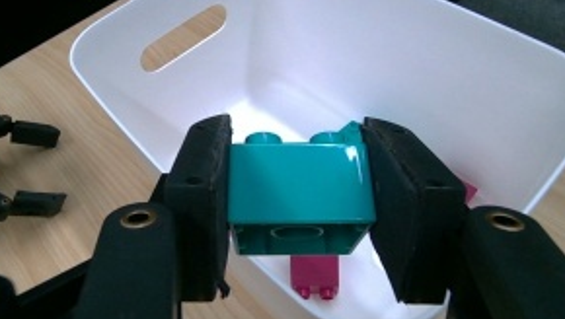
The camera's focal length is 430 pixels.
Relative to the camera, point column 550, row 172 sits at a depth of 186mm.
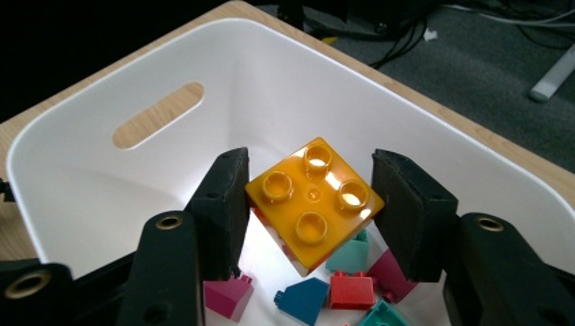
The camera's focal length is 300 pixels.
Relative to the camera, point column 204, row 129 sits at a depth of 278mm.
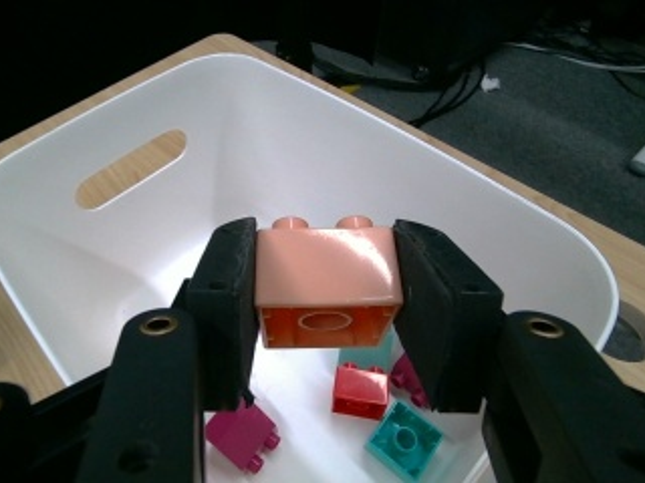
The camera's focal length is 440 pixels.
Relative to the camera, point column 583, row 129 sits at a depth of 1426mm.
